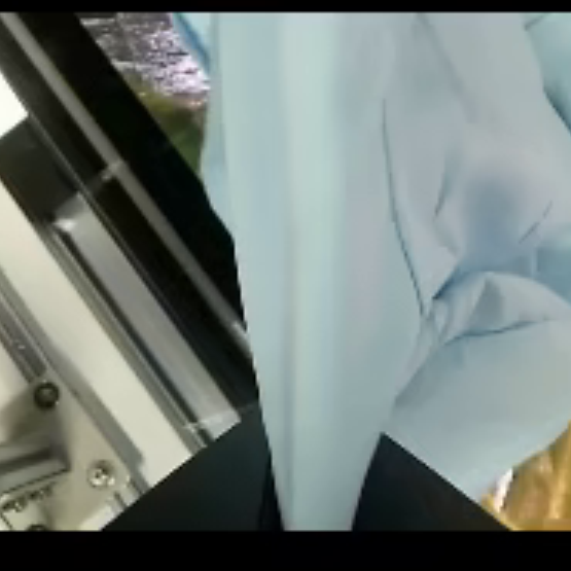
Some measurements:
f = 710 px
**Question:** If you measured straight from the spot at [7, 180] to the spot at [125, 439] with a ruler, what would you get?
**Answer:** roughly 22.1 centimetres

**Question:** Find the depth of the spot at [125, 439].
**Answer:** roughly 51.4 centimetres

**Question:** Find the depth of the spot at [174, 319].
**Answer:** roughly 52.3 centimetres

**Question:** What's the distance to the spot at [155, 439] from the camera position?
**Answer:** roughly 51.2 centimetres

**Question:** What's the depth to the spot at [7, 180]?
**Answer:** roughly 54.5 centimetres

